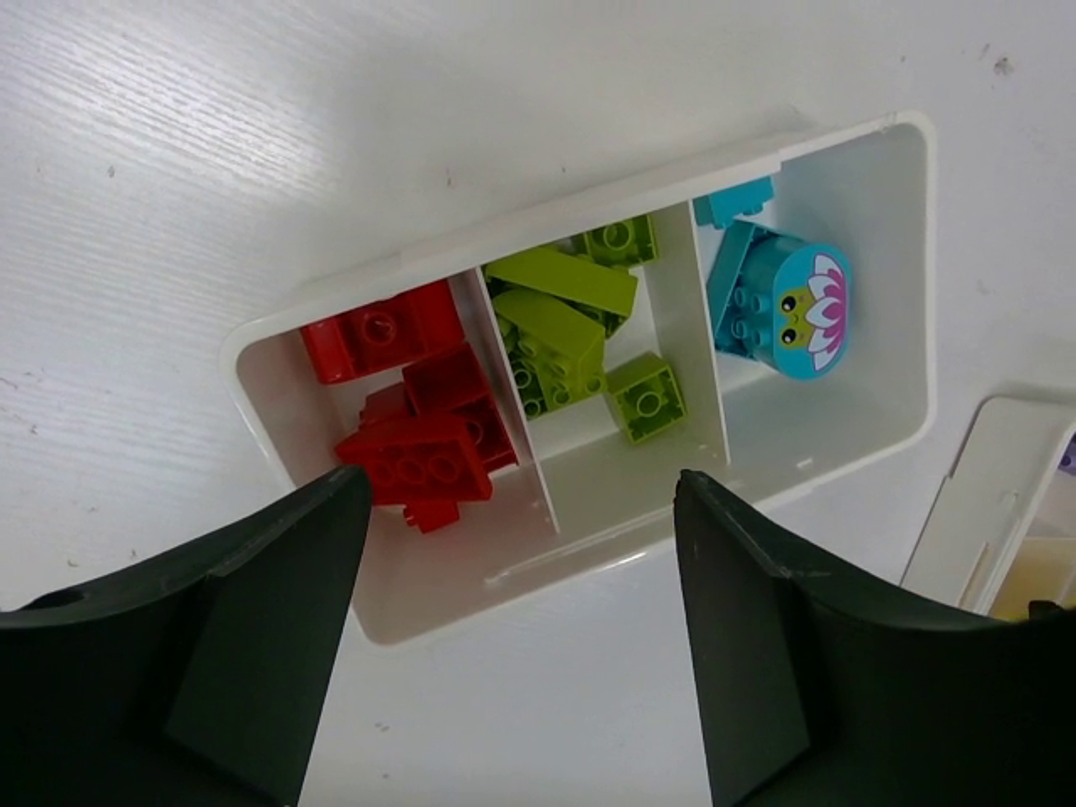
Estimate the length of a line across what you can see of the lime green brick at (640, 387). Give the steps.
Actual size ≈ 3.8 cm
Edge pixels: (627, 362), (661, 429)
Size in pixels = √((661 - 627)² + (429 - 362)²) = 75 px
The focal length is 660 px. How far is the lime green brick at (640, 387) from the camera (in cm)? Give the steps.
Distance = focal length × actual size / size in pixels = 660 × 3.8 / 75 = 33.4 cm
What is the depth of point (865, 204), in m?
0.279
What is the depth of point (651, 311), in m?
0.331
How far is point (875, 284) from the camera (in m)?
0.290
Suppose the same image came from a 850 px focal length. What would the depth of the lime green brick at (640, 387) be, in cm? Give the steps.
Distance = focal length × actual size / size in pixels = 850 × 3.8 / 75 = 43.1 cm
